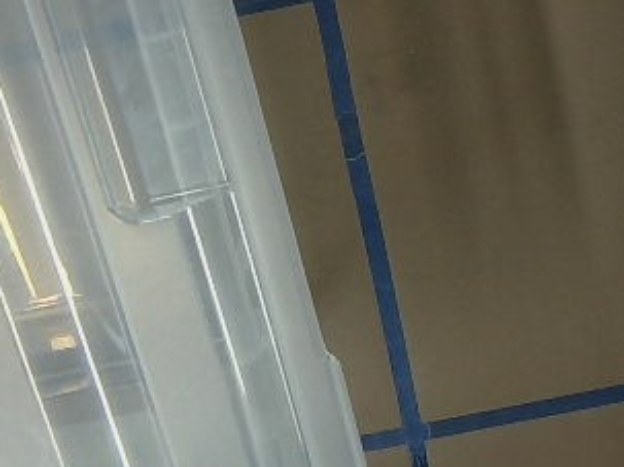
Measured from the camera, the spot at x=406, y=266 is 0.490 m away.
Straight-line distance, the spot at x=526, y=256 to the spot at x=272, y=118: 0.146 m.
From the spot at x=404, y=344 to the spot at x=431, y=326 it is 0.017 m.
The photo places the spot at x=404, y=344 at a depth of 0.504 m.
The spot at x=272, y=118 is at a depth of 0.470 m.
A string stretched from the spot at x=406, y=266 to the spot at x=495, y=377 would measure 0.079 m.
The spot at x=495, y=377 sits 0.508 m from the camera.
